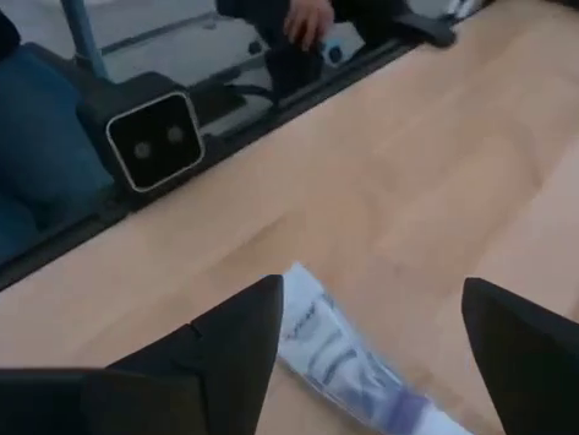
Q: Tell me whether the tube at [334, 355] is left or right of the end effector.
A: left
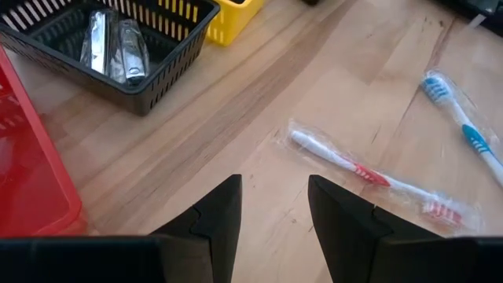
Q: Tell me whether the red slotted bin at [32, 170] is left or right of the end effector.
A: left
